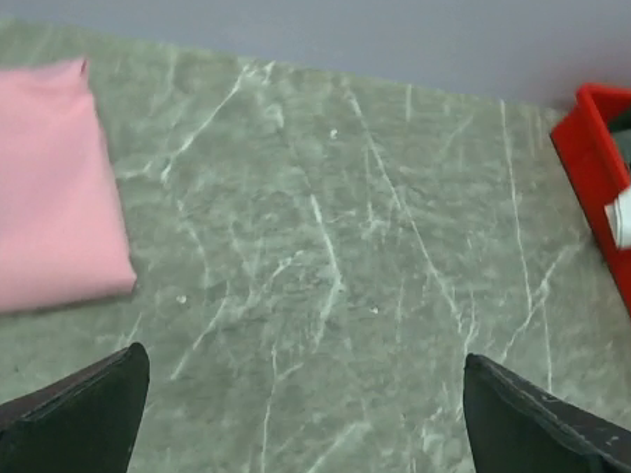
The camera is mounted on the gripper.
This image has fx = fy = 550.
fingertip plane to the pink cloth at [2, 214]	20 cm
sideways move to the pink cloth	left: 22 cm
